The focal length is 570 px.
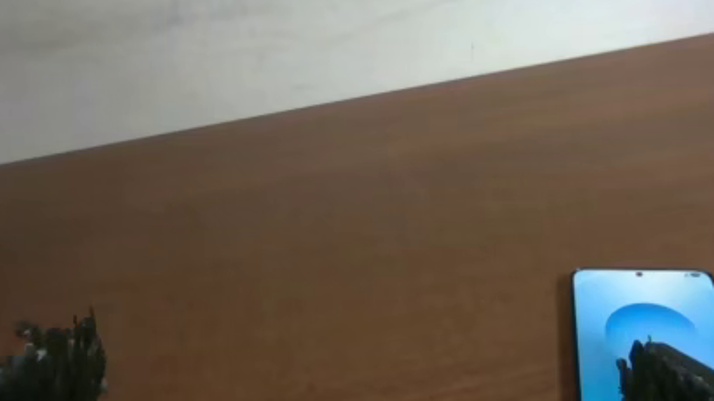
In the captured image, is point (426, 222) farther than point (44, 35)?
No

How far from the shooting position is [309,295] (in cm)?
37.6

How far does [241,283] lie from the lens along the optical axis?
400mm

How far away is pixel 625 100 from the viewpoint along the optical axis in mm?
509

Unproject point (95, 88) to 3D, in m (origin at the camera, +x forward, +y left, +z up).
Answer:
(0.614, 0.283, 0.122)

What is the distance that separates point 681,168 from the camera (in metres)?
0.411

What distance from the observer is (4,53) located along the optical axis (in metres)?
0.592

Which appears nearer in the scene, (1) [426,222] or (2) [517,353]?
(2) [517,353]

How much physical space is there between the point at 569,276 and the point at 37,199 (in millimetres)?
501

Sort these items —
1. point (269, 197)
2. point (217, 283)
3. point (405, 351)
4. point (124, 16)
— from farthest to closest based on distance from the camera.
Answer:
point (124, 16)
point (269, 197)
point (217, 283)
point (405, 351)

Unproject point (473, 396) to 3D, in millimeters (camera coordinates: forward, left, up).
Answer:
(288, -59, -98)

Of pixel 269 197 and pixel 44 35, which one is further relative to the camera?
pixel 44 35

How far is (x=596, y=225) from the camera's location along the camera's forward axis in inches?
14.81

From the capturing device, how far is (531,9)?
22.85 inches

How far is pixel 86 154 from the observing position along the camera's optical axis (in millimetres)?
641

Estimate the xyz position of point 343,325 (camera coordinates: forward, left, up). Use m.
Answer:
(0.348, 0.008, -0.075)

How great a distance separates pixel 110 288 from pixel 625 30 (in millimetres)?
560

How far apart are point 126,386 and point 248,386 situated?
0.077 m

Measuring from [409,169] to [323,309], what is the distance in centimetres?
16.6

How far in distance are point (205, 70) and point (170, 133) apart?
0.088 metres

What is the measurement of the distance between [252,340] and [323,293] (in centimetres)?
5.4

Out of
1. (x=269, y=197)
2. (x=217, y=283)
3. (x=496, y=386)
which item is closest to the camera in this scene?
(x=496, y=386)

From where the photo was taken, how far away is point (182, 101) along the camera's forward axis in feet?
2.057
